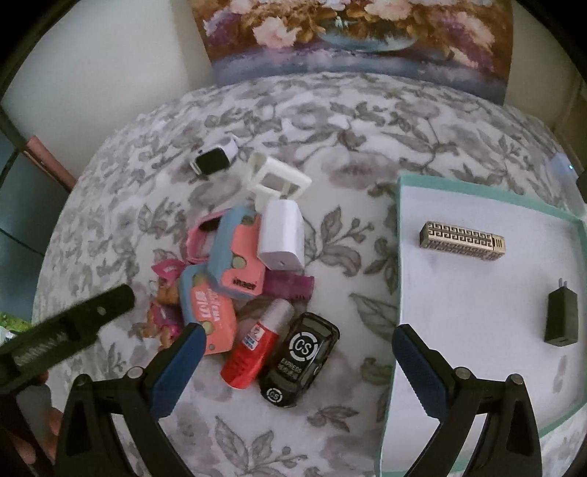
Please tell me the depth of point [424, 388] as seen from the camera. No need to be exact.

0.07 metres

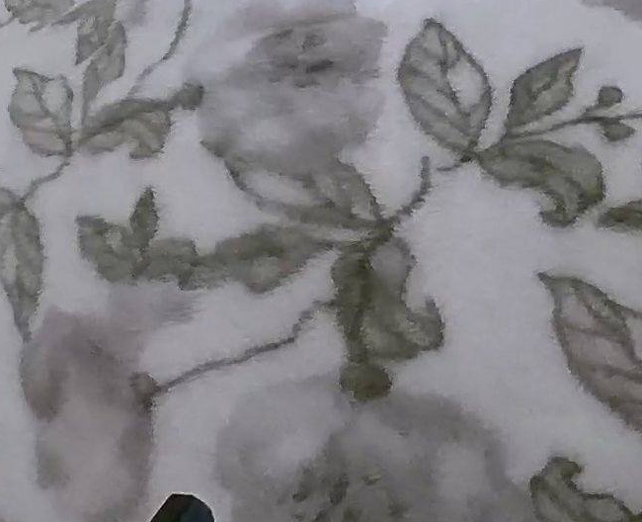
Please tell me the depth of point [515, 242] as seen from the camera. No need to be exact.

0.15 metres

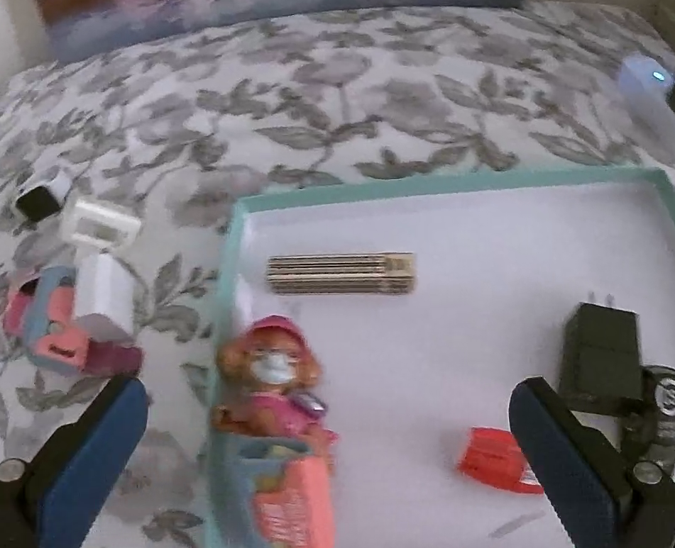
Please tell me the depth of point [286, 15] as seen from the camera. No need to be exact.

0.42 metres

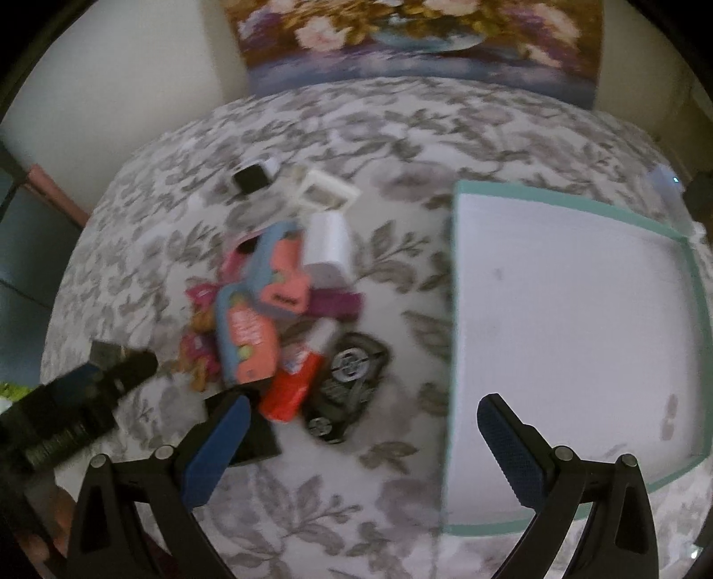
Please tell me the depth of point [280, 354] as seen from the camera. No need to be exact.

0.18 metres

